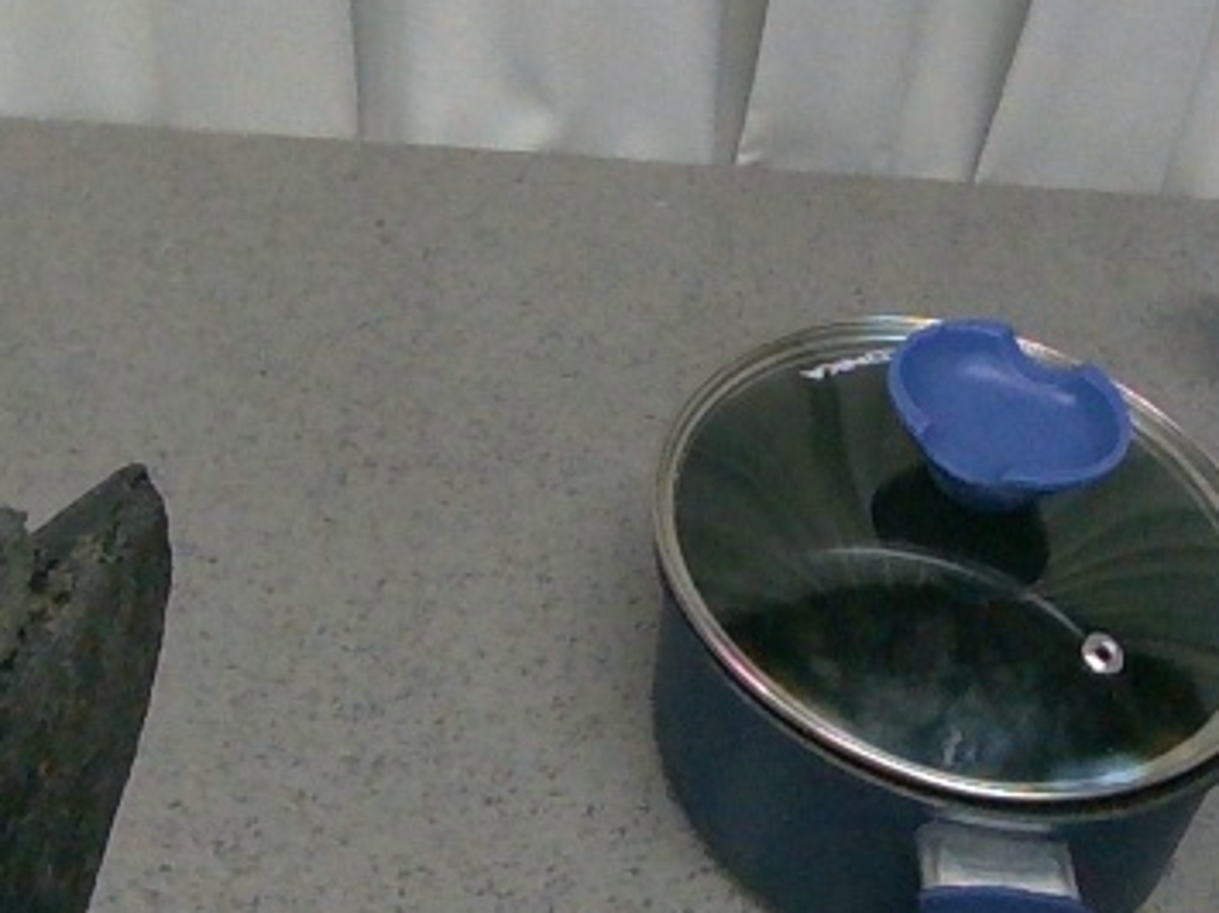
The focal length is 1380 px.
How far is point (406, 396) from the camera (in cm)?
54.2
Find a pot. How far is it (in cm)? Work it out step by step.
Position in the image: (952, 725)
Endpoints: (662, 581), (1210, 784)
Apparent size = sqrt((1210 - 662)^2 + (784 - 581)^2) = 584 px
True size: about 13.5 cm
Distance = focal length * true size / apparent size = 1380 * 13.5 / 584 = 31.9 cm
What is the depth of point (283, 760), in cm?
39.7
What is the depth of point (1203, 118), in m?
0.70
